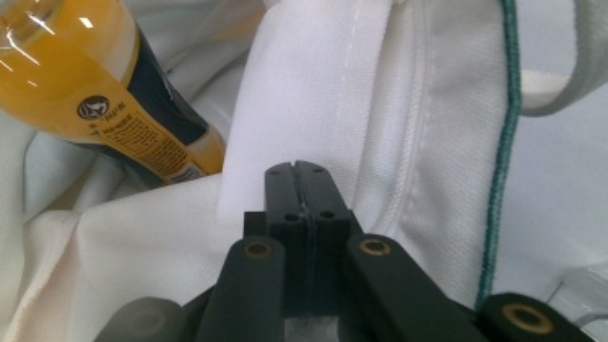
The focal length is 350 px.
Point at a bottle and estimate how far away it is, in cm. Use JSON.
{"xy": [70, 74], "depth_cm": 11.4}
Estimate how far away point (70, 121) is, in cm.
12.6
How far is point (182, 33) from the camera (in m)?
0.205
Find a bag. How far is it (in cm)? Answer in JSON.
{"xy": [363, 65], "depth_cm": 12.1}
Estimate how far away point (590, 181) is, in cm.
18.2
